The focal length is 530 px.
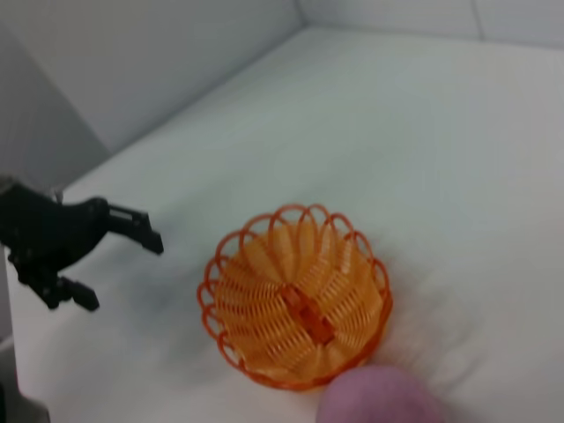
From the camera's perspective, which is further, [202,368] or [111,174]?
[111,174]

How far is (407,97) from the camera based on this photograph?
22.90 inches

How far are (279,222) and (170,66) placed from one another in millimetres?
496

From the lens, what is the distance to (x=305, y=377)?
1.124ft

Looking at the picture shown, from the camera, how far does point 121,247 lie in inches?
23.90

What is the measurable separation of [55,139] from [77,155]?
43 millimetres

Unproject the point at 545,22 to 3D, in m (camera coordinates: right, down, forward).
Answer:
(0.244, -0.180, 0.510)

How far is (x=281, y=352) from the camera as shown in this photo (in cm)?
36.8

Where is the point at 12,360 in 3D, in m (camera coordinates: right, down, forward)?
(-0.454, 0.245, 0.890)

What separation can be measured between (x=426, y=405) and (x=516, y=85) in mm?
358

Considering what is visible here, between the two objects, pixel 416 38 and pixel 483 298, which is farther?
pixel 416 38

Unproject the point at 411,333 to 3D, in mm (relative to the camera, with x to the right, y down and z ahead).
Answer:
(80, 78, 344)

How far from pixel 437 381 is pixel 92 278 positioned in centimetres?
40.3

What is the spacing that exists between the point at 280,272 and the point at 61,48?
21.66 inches

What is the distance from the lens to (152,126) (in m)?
0.87

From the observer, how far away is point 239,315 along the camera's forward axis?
39.9 cm

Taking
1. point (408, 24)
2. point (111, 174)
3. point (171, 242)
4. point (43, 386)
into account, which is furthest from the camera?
point (111, 174)

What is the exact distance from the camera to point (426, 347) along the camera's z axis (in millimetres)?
332

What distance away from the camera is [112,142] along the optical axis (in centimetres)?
85.3

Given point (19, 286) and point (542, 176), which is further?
point (19, 286)

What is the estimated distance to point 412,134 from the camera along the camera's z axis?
1.706 feet

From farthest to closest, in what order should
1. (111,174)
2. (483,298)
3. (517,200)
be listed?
(111,174) → (517,200) → (483,298)

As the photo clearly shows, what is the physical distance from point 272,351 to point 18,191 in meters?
0.24
